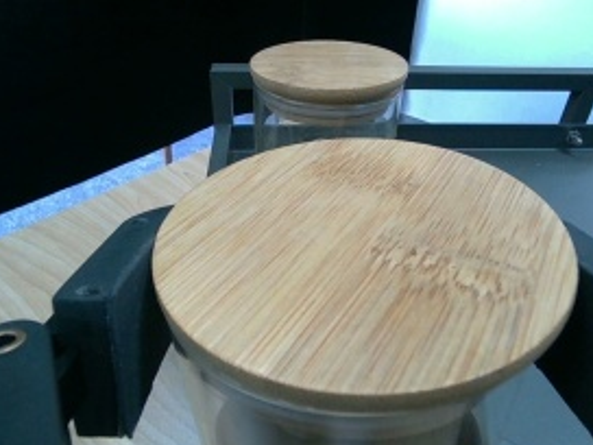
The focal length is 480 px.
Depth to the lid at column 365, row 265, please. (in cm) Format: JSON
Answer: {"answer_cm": 7.1}
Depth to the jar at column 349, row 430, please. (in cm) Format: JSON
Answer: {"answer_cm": 5.8}
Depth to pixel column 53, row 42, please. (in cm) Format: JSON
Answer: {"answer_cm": 94.8}
